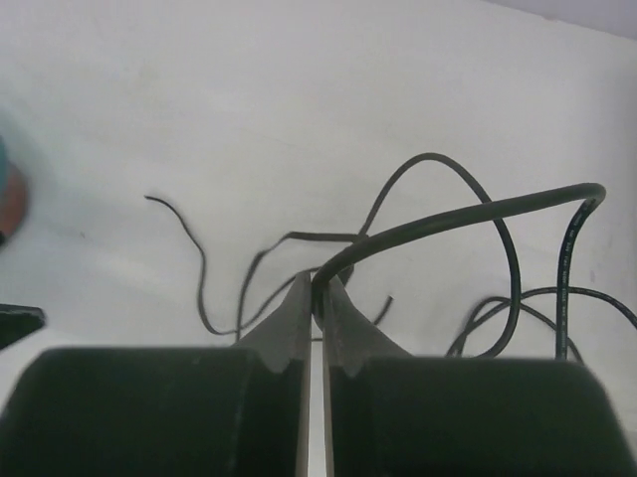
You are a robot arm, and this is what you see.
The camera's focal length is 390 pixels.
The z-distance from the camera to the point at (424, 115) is 433 millimeters.
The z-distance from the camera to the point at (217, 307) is 390 millimeters.
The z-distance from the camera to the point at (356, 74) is 450 millimeters.
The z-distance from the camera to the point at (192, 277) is 399 millimeters.
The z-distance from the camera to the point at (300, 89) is 448 millimeters.
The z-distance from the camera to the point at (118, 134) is 442 millimeters.
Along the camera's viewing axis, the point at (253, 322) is 386 millimeters out.
